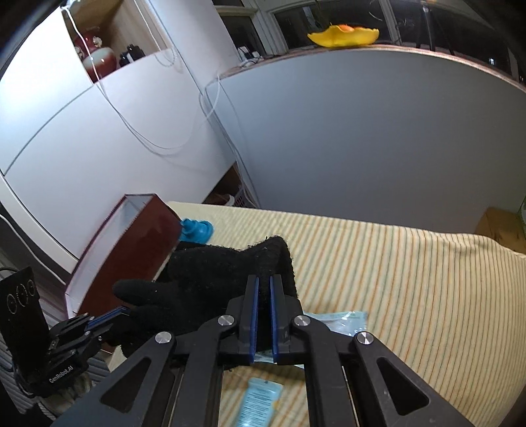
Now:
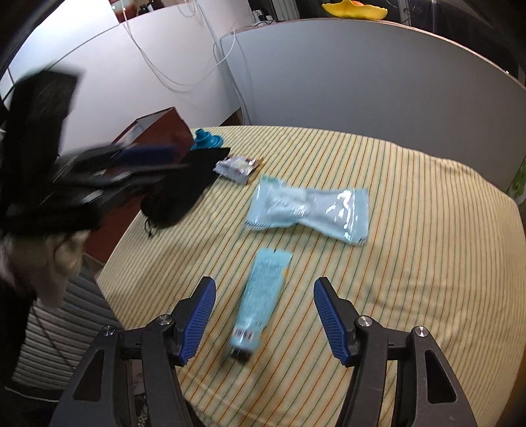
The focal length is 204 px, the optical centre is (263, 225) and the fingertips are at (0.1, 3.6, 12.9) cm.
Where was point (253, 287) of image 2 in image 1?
[247, 415]
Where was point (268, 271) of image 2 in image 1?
[260, 402]
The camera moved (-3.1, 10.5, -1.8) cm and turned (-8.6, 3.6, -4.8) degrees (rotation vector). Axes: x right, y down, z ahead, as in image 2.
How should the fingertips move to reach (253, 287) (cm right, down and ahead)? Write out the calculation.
Same point in image 1: (247, 415)
Lens distortion: too large to triangulate
Depth by eye ~ 17.1 cm
Right of the camera ~ -0.8 cm
Down from the camera ~ 5.4 cm
Offset = (right, down, depth) - fingertips = (-0.8, 5.4, 17.1) - (0.1, 3.6, 12.9) = (-0.9, 1.8, 4.2) cm
Would the fingertips close on that exact spot? no
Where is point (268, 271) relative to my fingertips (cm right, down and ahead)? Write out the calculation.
Same point in image 1: (260, 402)
Lens distortion: too large to triangulate
Depth by eye ~ 18.1 cm
Right of the camera = (x - centre x) * depth / focal length = (268 - 263) * 18.1 / 204 = 0.4 cm
Down from the camera = (y - centre y) * depth / focal length = (271 - 225) * 18.1 / 204 = 4.1 cm
Offset = (right, down, depth) - fingertips = (0.4, 4.1, 18.1) - (0.1, 3.6, 12.9) = (0.3, 0.5, 5.2) cm
Would the fingertips close on that exact spot? no
